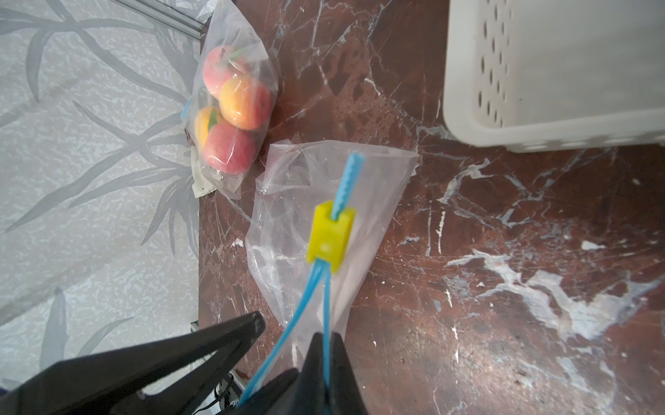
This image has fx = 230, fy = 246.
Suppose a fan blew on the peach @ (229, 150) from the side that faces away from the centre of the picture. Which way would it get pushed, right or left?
right

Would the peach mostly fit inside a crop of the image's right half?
no

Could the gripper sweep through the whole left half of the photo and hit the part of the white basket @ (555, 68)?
no

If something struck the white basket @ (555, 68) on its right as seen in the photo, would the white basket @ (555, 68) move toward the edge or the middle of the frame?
the middle

